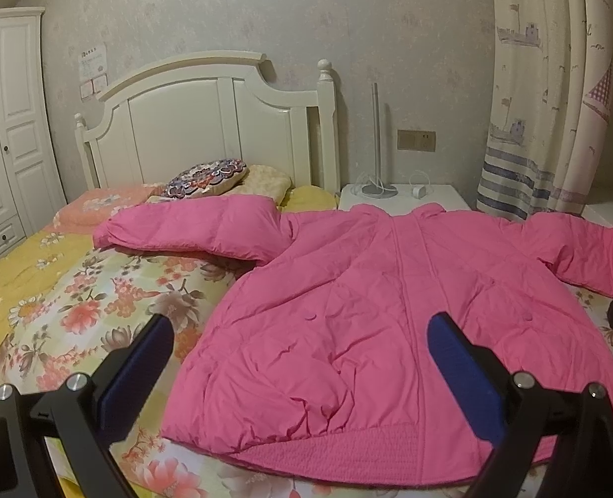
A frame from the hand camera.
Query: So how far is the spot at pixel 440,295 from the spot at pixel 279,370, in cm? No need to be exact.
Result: 25cm
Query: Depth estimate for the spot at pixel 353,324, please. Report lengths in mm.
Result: 378mm
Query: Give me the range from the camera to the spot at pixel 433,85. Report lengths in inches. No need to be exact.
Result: 43in
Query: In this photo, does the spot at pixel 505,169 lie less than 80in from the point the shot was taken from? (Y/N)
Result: Y
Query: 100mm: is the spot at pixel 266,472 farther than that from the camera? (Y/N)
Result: Y
